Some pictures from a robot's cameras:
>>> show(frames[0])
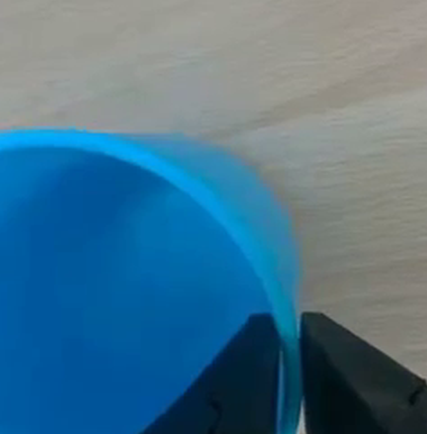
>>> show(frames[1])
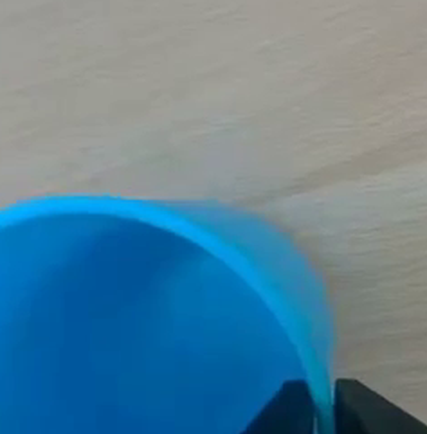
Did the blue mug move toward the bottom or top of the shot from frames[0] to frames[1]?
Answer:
bottom
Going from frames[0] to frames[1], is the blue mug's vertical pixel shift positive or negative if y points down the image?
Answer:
positive
